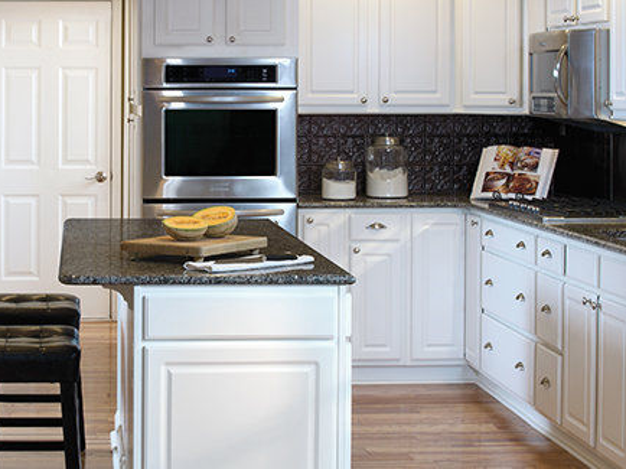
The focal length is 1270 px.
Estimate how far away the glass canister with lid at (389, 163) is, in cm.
596.1
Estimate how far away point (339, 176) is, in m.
5.910
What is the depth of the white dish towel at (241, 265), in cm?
342.0
